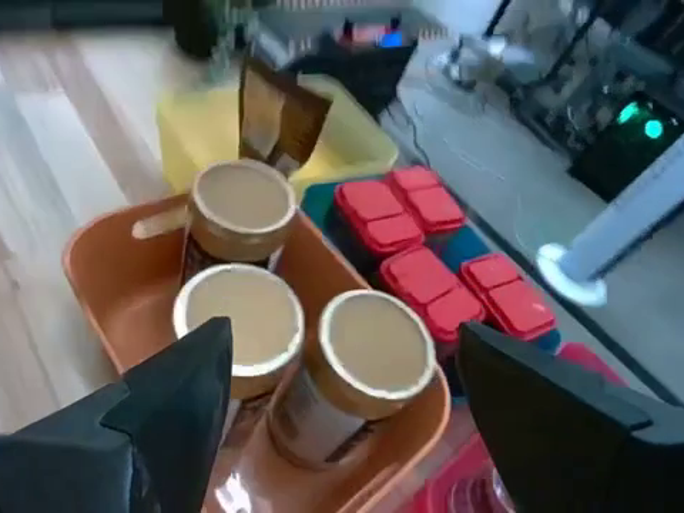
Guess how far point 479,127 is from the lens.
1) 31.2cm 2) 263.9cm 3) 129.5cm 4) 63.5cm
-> 2
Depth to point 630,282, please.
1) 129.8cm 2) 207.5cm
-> 2
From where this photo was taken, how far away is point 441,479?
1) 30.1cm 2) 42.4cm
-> 1
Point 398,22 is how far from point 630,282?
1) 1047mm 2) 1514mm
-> 2
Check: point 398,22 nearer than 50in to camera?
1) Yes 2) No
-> 2
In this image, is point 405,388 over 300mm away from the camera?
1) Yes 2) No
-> 2
